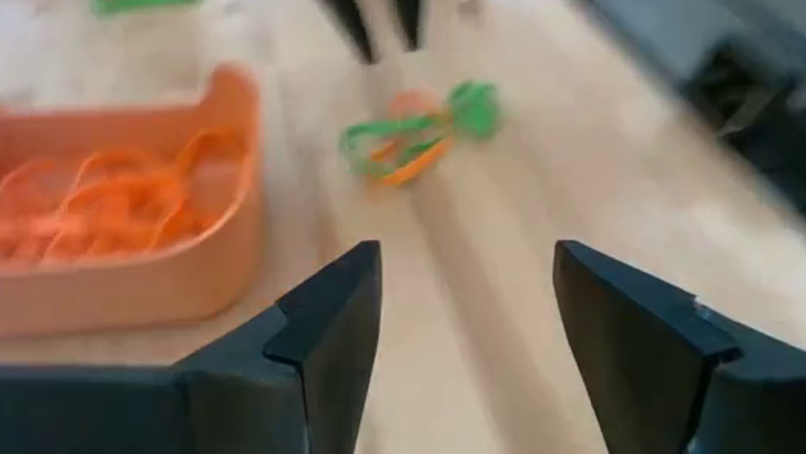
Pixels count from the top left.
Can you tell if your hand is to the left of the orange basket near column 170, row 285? no
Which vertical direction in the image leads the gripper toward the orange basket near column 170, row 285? down
